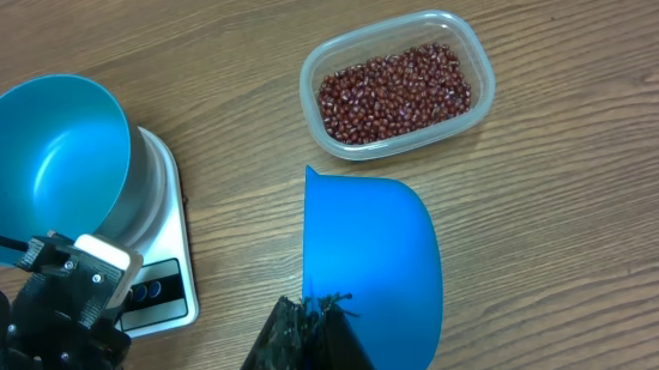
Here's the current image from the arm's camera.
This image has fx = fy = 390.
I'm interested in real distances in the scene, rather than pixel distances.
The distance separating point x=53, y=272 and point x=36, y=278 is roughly 1.1 centimetres.
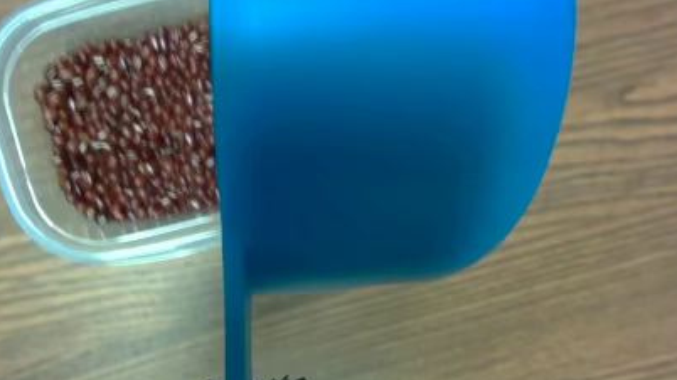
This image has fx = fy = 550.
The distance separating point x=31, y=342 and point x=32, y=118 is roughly 13.5 centimetres.
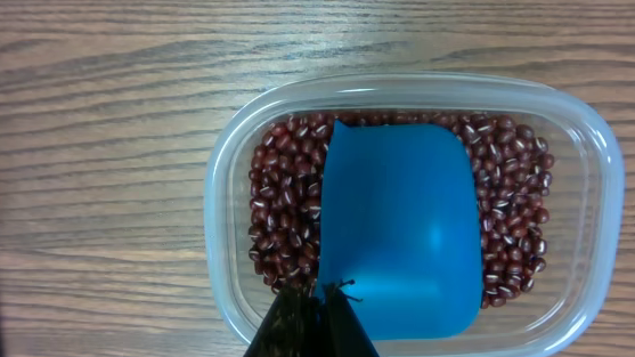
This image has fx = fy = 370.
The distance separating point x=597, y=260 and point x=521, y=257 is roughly 3.1 centimetres.
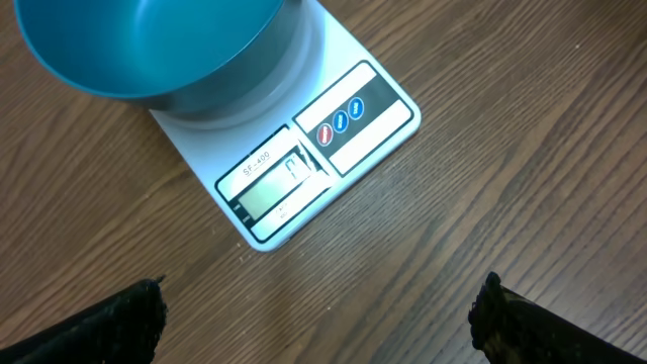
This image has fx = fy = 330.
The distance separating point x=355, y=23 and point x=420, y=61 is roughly 6.1 centimetres.
